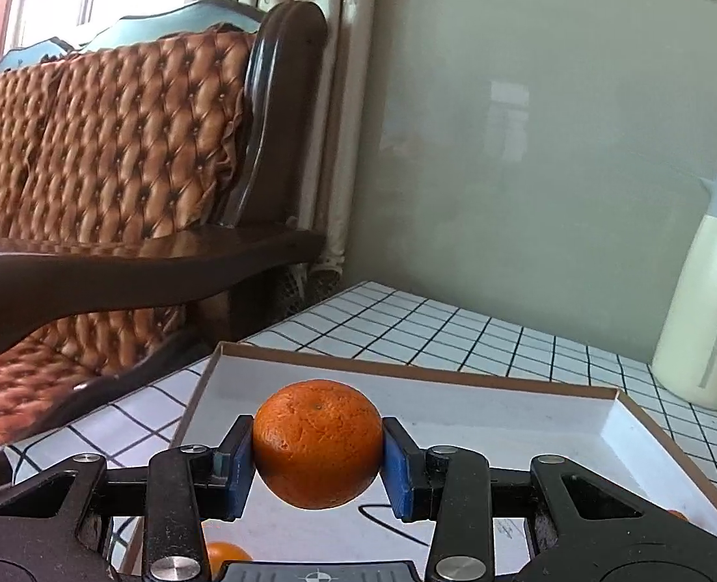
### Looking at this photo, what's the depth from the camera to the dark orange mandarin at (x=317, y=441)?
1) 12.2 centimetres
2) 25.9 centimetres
1

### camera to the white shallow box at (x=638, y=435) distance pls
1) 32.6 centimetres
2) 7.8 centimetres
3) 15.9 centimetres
1

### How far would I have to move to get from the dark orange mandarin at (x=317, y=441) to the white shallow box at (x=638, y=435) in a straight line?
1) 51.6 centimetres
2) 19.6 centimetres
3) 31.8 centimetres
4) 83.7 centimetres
3

